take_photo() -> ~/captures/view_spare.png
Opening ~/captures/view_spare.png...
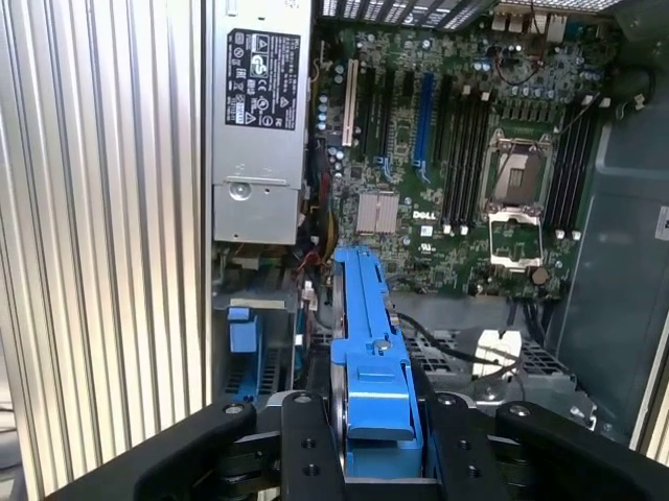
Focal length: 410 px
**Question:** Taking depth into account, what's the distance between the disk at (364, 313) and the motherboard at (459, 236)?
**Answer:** 34.4 centimeters

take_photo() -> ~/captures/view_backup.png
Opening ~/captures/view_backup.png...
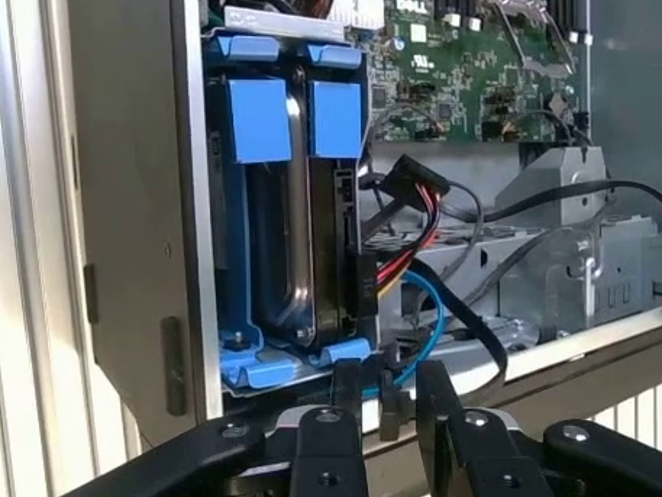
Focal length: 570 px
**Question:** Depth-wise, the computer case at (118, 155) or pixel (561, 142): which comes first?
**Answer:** The computer case at (118, 155)

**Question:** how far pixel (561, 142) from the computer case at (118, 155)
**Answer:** 38.5 centimeters

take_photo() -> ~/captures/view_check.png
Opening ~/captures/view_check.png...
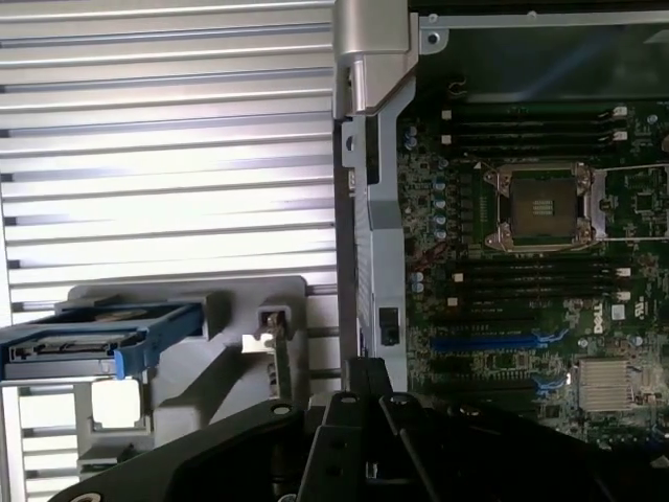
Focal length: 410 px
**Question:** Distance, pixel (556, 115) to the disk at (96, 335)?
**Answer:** 39.0 centimeters

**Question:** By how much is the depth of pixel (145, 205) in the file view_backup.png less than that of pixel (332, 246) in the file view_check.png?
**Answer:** 18.7 centimeters

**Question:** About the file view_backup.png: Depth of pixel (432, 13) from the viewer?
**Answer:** 39.2 centimeters

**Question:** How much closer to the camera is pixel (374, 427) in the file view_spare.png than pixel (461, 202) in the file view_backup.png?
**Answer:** 33.0 centimeters

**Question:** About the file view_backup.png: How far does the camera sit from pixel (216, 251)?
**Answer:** 24.3 centimeters

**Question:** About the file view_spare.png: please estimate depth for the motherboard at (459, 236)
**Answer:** 48.2 centimeters

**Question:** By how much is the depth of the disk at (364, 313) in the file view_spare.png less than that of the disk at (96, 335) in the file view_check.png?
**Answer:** 8.0 centimeters

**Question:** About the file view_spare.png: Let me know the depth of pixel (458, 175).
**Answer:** 46.0 centimeters

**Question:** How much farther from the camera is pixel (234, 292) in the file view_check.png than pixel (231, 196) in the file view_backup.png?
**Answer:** 14.8 centimeters

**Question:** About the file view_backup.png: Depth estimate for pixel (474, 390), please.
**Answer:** 22.8 centimeters

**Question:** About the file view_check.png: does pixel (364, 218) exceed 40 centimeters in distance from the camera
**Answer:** No

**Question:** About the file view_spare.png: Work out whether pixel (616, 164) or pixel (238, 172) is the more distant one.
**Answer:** Pixel (616, 164)

